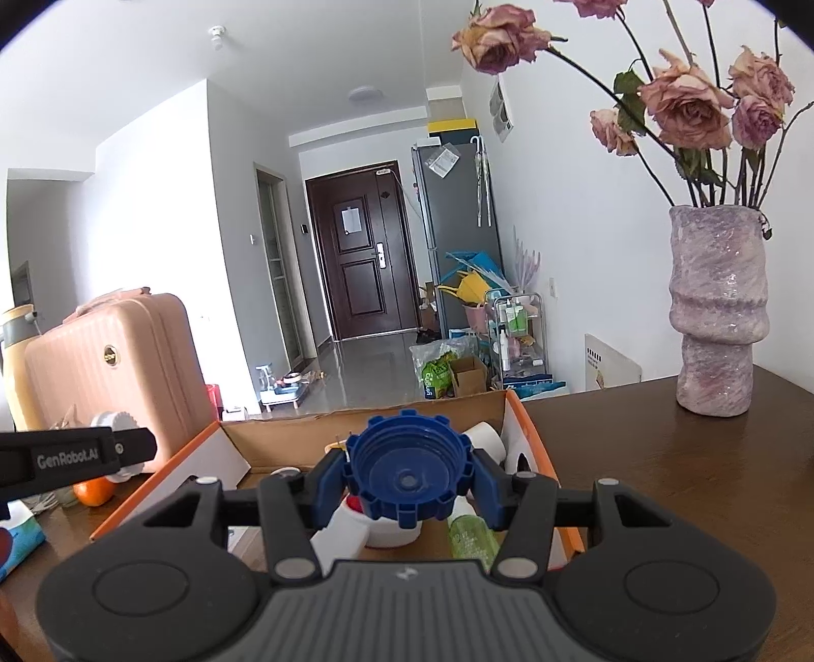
The blue ridged cap near 408,467 is fixed. To meet it, should the vase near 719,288 go farther from the camera or closer to the camera? Reply with one of those two words.

Closer.

Where the vase is the reference, is the blue ridged cap near 408,467 right or left of it in the photo?

Left.

In the image, should the green bottle move up or down to reach the vase?

Up.

What horizontal direction, left or right, takes the green bottle to the vase in this picture?

Right.

